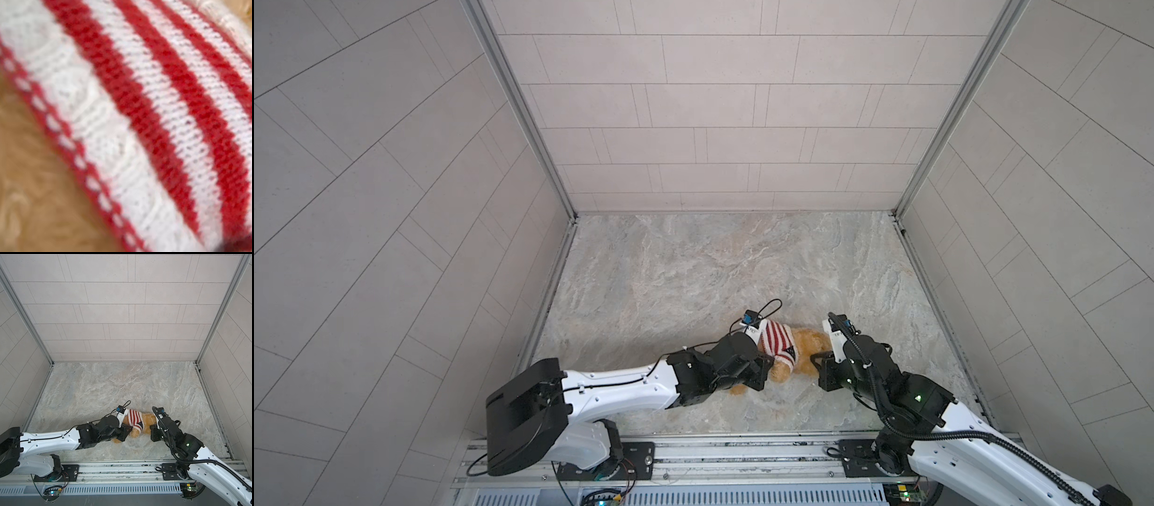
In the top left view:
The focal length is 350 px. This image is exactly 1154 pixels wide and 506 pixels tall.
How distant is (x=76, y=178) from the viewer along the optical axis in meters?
0.081

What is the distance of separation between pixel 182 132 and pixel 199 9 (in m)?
0.039

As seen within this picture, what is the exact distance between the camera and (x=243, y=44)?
10.4 centimetres

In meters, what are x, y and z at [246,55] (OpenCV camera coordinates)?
(0.038, -0.020, 0.102)

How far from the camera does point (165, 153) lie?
0.270ft

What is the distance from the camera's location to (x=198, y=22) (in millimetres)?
105

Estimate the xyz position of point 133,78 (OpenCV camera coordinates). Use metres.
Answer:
(0.003, -0.012, 0.094)

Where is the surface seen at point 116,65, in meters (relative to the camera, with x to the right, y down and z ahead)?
(-0.002, -0.015, 0.093)

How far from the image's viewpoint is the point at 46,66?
83 mm

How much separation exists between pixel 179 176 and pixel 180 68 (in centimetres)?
3.3

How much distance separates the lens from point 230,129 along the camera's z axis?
86 mm

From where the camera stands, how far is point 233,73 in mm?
95

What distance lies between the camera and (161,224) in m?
0.078

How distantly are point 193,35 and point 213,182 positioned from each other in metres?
0.044

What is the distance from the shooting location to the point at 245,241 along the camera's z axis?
90mm
